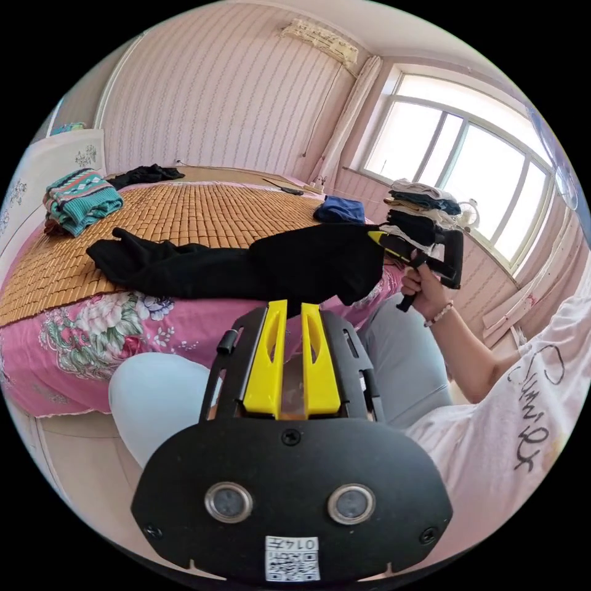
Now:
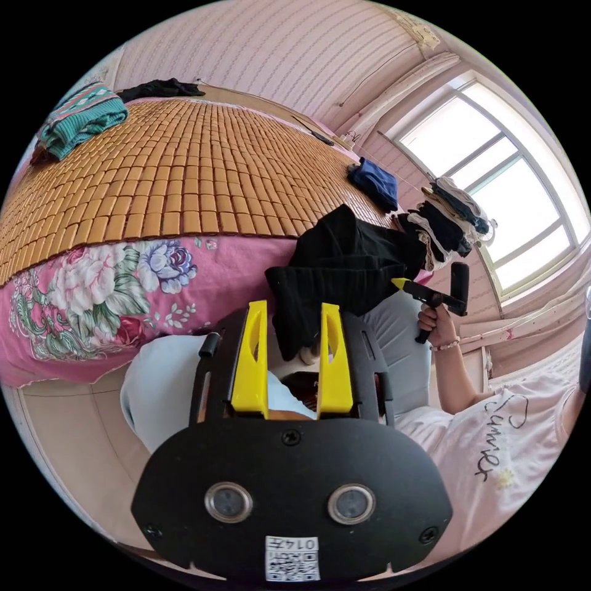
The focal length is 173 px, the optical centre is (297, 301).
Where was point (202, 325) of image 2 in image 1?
[180, 344]
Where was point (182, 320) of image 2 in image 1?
[165, 340]
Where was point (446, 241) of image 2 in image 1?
[421, 236]
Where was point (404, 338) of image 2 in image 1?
[395, 339]
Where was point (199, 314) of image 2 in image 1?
[176, 335]
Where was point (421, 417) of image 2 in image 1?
[434, 416]
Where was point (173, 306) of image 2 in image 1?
[159, 329]
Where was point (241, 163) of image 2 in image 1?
[211, 230]
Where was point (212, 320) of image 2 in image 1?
[187, 339]
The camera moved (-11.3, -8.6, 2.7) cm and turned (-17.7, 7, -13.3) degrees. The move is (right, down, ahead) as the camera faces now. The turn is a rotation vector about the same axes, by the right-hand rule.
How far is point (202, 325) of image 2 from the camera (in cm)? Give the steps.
Same point in image 1: (180, 344)
Lens distortion: too large to triangulate
Estimated depth ≈ 20.8 cm
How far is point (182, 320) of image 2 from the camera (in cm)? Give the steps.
Same point in image 1: (165, 340)
Lens distortion: too large to triangulate
Estimated depth ≈ 18.9 cm
